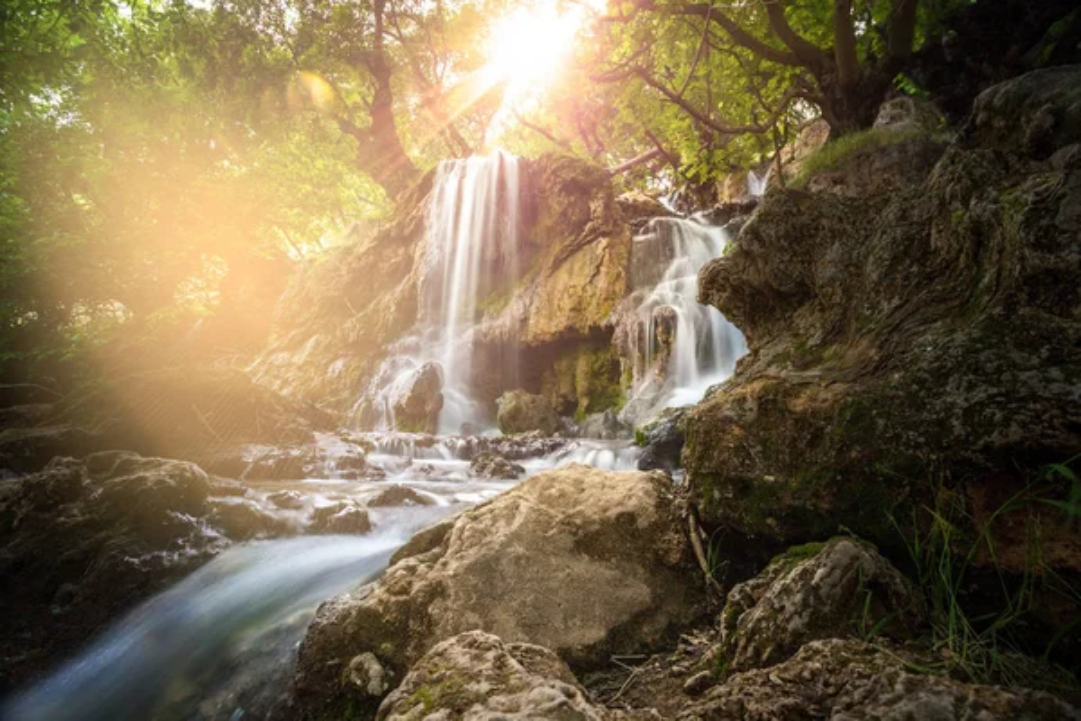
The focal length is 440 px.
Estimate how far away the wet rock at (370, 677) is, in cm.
205.3
